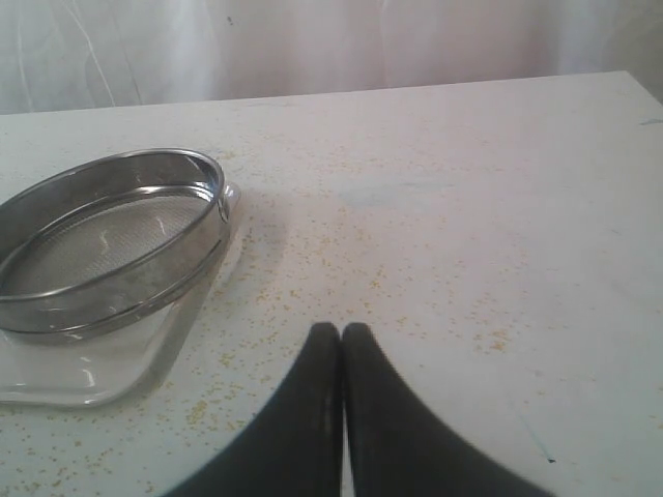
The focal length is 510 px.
What is the depth value of the spot at pixel (276, 343)? Use cm. No need to be exact. Answer in a sentence.
The depth is 34 centimetres.
Camera-to-white tray at pixel (93, 375) range? Use cm. No need to be exact. Answer in a sentence.
The depth is 34 centimetres.
Judging from the image, how far is the spot at pixel (151, 388) from the sieve at pixel (104, 239)? Use cm. No need to be exact. Tell me briefly.
19 centimetres or so.
Quick sanity check: the sieve at pixel (104, 239) more than 100 centimetres out from the camera? (yes/no)
no
Does the spot at pixel (364, 215) or the spot at pixel (506, 33) sit farther from the camera? Tell me briefly.
The spot at pixel (506, 33).
farther from camera: the spot at pixel (33, 298) or the spot at pixel (372, 118)? Answer in a sentence.
The more distant is the spot at pixel (372, 118).
